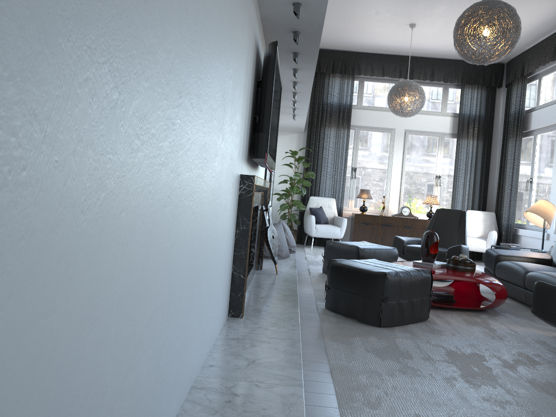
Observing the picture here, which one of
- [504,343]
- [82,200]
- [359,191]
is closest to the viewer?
[82,200]

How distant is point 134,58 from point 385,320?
9.13 ft

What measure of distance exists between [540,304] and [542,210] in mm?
3027

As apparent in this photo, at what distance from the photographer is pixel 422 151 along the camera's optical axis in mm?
8149

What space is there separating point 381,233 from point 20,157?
743 cm

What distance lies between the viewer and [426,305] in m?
3.45

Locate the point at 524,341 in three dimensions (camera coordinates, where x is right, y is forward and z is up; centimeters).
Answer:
(160, 312, -99)

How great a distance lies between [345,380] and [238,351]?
21.3 inches

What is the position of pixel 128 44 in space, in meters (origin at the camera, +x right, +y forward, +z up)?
(-0.24, 0.78, 0.23)

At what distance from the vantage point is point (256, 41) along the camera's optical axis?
109 inches

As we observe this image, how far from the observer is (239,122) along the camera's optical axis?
234 centimetres

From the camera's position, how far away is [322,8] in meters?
2.70

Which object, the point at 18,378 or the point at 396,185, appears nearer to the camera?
the point at 18,378

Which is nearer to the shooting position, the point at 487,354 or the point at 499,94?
the point at 487,354

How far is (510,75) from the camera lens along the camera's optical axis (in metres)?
7.62

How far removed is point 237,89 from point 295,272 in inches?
93.8

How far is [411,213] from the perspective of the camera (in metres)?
7.71

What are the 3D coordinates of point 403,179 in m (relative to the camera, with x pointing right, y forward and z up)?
(2.11, 8.13, 0.16)

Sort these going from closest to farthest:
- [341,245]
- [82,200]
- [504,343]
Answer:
[82,200]
[504,343]
[341,245]

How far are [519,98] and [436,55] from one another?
1467 millimetres

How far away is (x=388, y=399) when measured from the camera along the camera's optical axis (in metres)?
2.04

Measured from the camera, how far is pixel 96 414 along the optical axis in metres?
0.78

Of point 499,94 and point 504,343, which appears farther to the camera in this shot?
point 499,94
